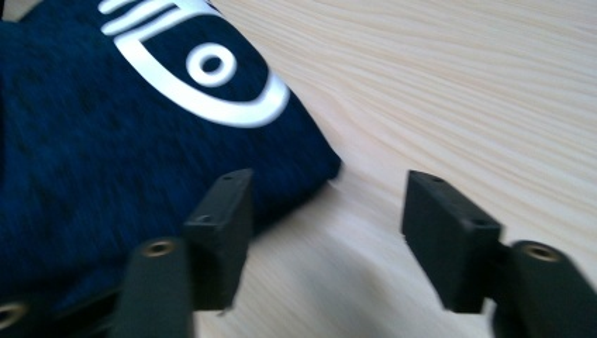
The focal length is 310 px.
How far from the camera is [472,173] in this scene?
0.154 metres

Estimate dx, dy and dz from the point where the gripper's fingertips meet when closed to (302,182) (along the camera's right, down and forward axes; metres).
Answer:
(-0.007, -0.002, 0.000)

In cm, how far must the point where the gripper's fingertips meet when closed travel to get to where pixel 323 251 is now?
3.7

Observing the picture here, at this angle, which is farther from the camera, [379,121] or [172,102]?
[379,121]

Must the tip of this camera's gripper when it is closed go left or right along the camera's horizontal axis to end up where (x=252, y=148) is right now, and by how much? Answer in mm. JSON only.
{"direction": "left", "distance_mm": 25}

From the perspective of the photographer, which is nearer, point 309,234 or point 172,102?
point 172,102

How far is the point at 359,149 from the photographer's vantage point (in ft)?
0.537

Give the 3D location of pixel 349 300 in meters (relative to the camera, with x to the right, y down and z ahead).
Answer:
(0.021, 0.053, 0.123)

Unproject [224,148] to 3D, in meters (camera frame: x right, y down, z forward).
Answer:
(-0.025, -0.007, 0.104)

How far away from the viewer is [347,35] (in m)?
0.221

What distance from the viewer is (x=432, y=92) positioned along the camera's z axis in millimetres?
186

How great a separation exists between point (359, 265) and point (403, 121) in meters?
0.087

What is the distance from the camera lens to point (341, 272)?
12.9 centimetres

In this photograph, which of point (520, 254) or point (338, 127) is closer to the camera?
point (520, 254)

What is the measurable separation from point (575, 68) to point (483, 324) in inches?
7.27

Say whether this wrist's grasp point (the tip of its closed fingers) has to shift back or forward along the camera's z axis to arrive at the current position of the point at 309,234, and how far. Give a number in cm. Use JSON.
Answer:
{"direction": "forward", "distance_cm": 2.6}

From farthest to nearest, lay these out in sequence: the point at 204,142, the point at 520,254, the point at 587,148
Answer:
the point at 587,148 > the point at 204,142 > the point at 520,254

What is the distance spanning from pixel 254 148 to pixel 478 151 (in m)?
0.123

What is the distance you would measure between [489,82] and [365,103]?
8.1 centimetres

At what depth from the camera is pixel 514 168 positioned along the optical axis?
0.508ft

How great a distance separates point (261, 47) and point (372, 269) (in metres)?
0.165

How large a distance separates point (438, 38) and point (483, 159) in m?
0.105

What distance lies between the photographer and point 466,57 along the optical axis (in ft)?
0.668

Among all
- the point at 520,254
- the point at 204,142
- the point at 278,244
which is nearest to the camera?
the point at 520,254

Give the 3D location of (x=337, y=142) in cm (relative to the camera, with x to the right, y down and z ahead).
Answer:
(2.1, -1.4, 16.7)

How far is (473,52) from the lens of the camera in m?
0.206

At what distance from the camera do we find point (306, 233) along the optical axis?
5.46 inches
